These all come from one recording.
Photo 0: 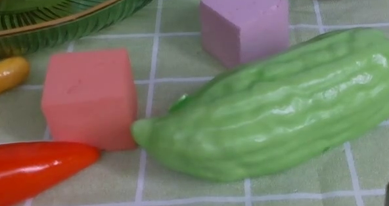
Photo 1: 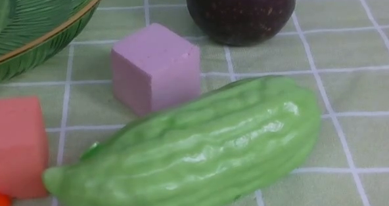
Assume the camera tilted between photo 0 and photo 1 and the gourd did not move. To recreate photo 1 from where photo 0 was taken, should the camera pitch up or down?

Up

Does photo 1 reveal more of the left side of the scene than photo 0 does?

No

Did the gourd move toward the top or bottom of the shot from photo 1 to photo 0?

Top

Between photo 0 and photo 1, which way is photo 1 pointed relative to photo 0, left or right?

Right

